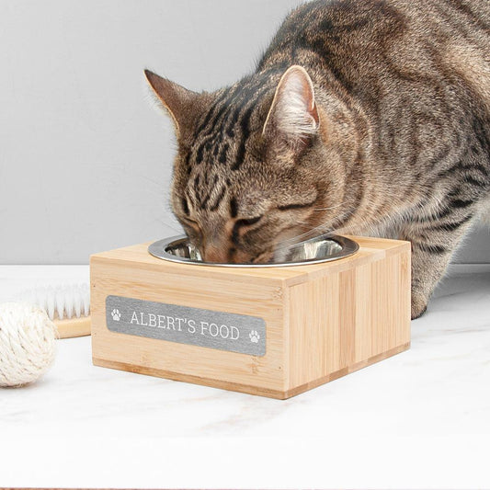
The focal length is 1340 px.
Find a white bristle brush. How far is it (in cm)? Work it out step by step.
Pixel: (63, 307)
Opposite edges: (28, 290), (89, 322)
Size in pixels = √((89 - 28)² + (322 - 290)²) = 69 px
True size ≈ 5.4 cm
Distance = focal length × true size / size in pixels = 1340 × 5.4 / 69 = 104.9 cm
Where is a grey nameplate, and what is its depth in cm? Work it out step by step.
Pixel: (187, 325)
Opposite edges: (106, 311), (264, 338)
Size in pixels = √((264 - 106)² + (338 - 311)²) = 160 px
True size ≈ 10.5 cm
Distance = focal length × true size / size in pixels = 1340 × 10.5 / 160 = 87.9 cm
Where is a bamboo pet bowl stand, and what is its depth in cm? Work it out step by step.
Pixel: (250, 317)
Opposite edges: (93, 323), (407, 314)
Size in pixels = √((407 - 93)² + (323 - 314)²) = 314 px
True size ≈ 20.7 cm
Distance = focal length × true size / size in pixels = 1340 × 20.7 / 314 = 88.3 cm
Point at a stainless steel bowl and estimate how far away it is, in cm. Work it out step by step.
Pixel: (291, 256)
Opposite edges: (150, 252), (358, 248)
Size in pixels = √((358 - 150)² + (252 - 248)²) = 208 px
True size ≈ 15.1 cm
Distance = focal length × true size / size in pixels = 1340 × 15.1 / 208 = 97.3 cm
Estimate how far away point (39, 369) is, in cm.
88.5
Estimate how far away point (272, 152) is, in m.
0.912
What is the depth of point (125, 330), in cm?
90.8
